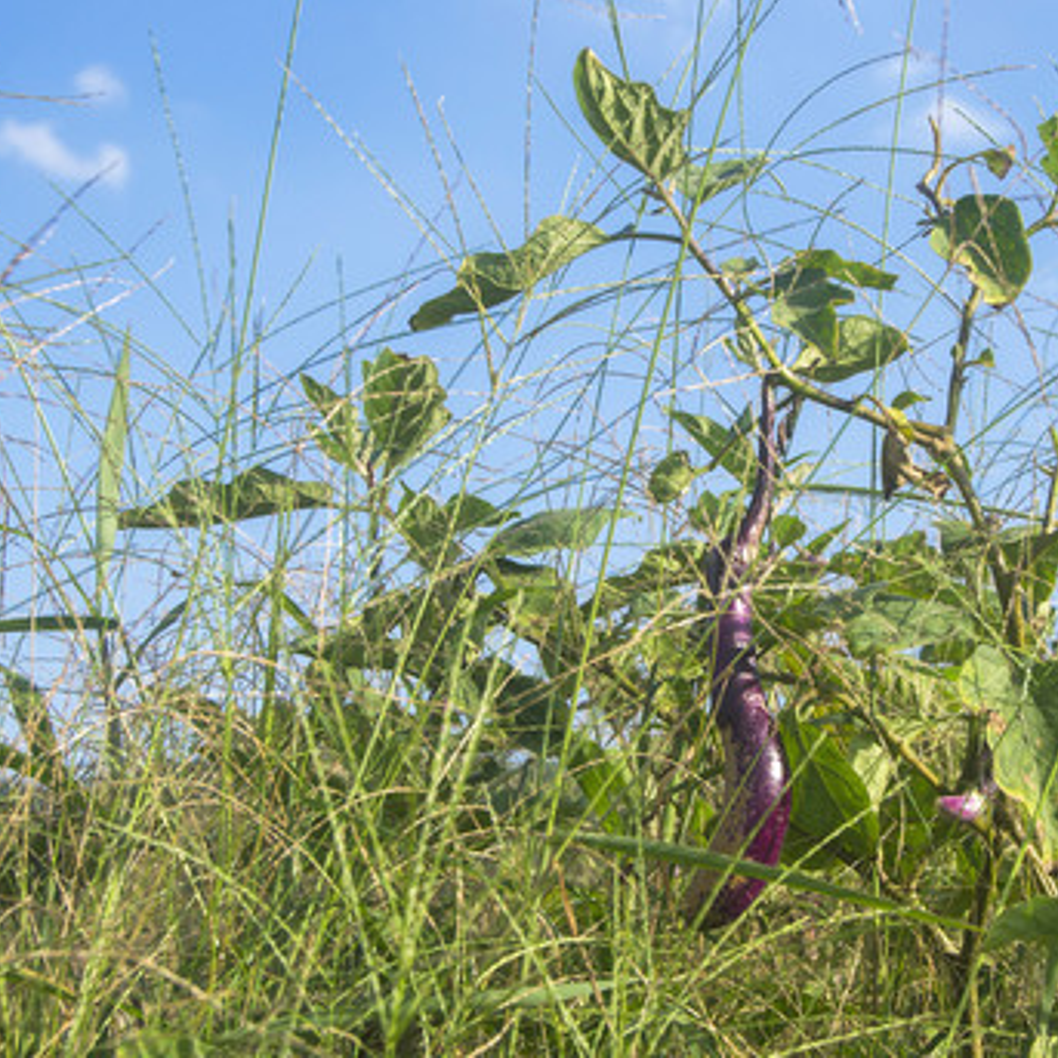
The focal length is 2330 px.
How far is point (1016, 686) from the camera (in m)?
1.40
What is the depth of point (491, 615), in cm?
163.6
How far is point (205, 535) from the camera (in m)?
1.68
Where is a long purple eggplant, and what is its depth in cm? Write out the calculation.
Pixel: (741, 710)
Edges: (729, 920), (766, 384)
Span in the image = √((766 - 729)² + (920 - 384)²) = 537 px
Real span ≈ 33.0 cm
Depth = focal length × real span / span in the image = 2330 × 33.0 / 537 = 143.2 cm
